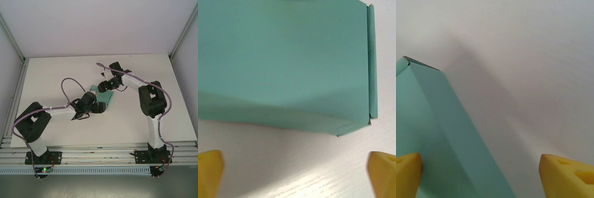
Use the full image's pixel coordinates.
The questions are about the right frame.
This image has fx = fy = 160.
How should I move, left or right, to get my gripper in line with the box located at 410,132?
Relative to the gripper, the box located at 410,132 is on the left.
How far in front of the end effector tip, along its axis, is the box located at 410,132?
In the pointing direction, the distance still to close between the jaws and the box located at 410,132 is 0.5 cm.
